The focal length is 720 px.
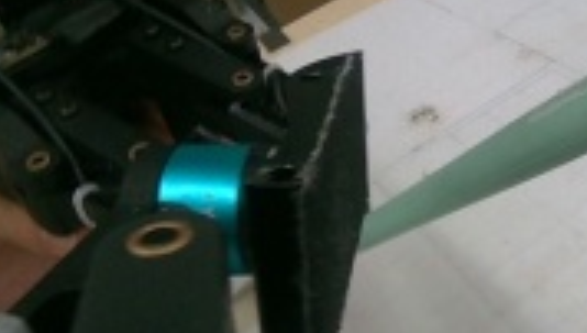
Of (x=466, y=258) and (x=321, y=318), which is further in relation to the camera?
(x=466, y=258)

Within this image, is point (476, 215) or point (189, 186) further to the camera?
point (476, 215)

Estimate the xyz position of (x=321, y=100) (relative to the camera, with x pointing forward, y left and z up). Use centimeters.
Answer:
(9.2, -0.4, 0.8)

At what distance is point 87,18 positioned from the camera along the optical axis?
20.4cm

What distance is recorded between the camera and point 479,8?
481 millimetres

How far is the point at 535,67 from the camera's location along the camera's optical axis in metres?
0.39

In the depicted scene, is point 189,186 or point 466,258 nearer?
point 189,186

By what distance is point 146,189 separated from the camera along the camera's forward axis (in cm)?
8.2

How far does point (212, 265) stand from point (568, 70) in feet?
1.16

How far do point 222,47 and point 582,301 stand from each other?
16.4 centimetres

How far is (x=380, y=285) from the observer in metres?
0.32

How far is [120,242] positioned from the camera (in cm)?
7.1

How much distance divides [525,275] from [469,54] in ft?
0.63

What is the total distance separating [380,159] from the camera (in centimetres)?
39.0

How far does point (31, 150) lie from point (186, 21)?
55 mm

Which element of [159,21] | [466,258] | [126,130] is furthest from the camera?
[466,258]

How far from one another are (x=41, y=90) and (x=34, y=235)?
0.04 metres

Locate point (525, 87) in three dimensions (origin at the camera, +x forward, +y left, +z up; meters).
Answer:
(0.382, -0.129, 0.043)

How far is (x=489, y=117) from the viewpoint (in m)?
0.38

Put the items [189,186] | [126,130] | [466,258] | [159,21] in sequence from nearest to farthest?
[189,186] < [126,130] < [159,21] < [466,258]

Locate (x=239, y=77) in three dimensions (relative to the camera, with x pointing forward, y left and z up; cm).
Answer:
(19.0, 1.3, 2.3)

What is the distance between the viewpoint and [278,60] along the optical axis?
549 mm
